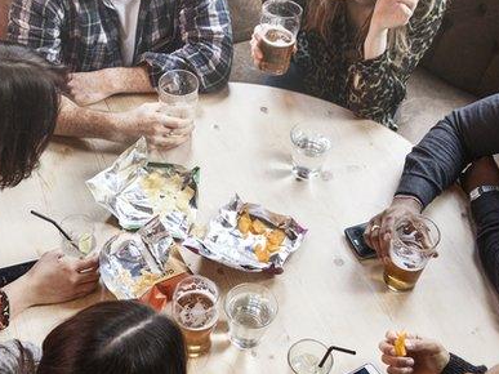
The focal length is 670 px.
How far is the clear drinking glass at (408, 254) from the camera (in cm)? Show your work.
Opposite edges: (409, 217), (409, 291)
True size ~ 18.3 cm
Size in pixels = 291 - 217 = 74 px
Distance from the camera = focal length * true size / size in pixels = 670 * 18.3 / 74 = 165.7 cm
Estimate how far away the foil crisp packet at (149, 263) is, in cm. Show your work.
Opposite edges: (100, 282), (174, 239)
True size ~ 20.5 cm
Size in pixels = sqrt((174 - 100)**2 + (282 - 239)**2) = 86 px
Distance from the camera = focal length * true size / size in pixels = 670 * 20.5 / 86 = 159.7 cm
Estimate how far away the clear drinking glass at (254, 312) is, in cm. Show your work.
Opposite edges: (250, 284), (250, 349)
True size ~ 15.2 cm
Size in pixels = 349 - 284 = 65 px
Distance from the camera = focal length * true size / size in pixels = 670 * 15.2 / 65 = 156.7 cm
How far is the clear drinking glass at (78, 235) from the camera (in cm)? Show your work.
Opposite edges: (79, 215), (79, 256)
True size ~ 10.1 cm
Size in pixels = 256 - 215 = 41 px
Distance from the camera = focal length * true size / size in pixels = 670 * 10.1 / 41 = 165.0 cm
